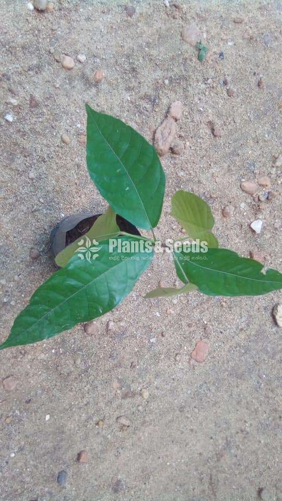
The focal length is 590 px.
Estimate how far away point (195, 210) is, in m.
0.564
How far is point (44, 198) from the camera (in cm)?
82.5
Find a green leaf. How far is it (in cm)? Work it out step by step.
Position in the image: (125, 169)
Edge pixels: (87, 104), (155, 225)
Size in the image = sqrt((155 - 87)**2 + (225 - 104)**2) = 139 px
Real size ~ 13.0 cm
Depth = focal length * real size / size in the image = 590 * 13.0 / 139 = 55.2 cm
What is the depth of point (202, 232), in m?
0.573
